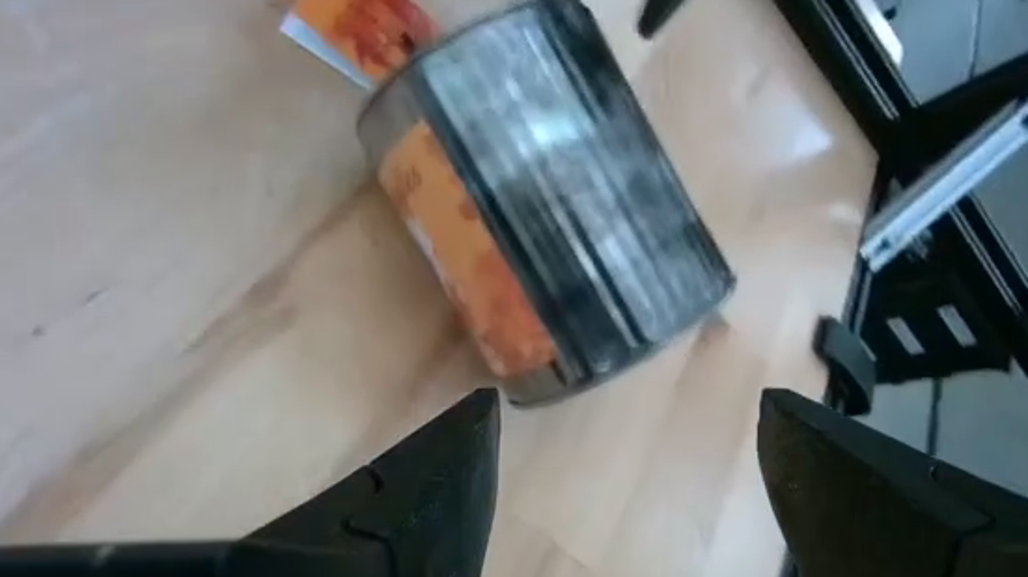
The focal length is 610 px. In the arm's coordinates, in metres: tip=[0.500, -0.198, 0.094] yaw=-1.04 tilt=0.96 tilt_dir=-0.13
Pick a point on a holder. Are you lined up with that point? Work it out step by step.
Holder: at (545, 183)
Where the gripper would land if lowered straight down: (397, 449)
Error right in the picture ~ 0.000 m
Error up in the picture ~ 0.057 m
Picture right, in the arm's axes = (cos(yaw), sin(yaw)) = (cos(-1.04), sin(-1.04)) = (0.506, -0.862)
Picture up, in the arm's axes = (-sin(yaw), cos(yaw)) = (0.862, 0.506)
Move = error right * picture right + error up * picture up = 0.000 * (0.506, -0.862) + 0.057 * (0.862, 0.506) = (0.049, 0.029) m
Goal = tip + move = (0.500, -0.198) + (0.049, 0.029) = (0.549, -0.169) m
Length of the move = sqrt(0.049**2 + 0.029**2) = 0.057 m
Lined up (within 0.02 m)? 0.057 >= 0.02, so no
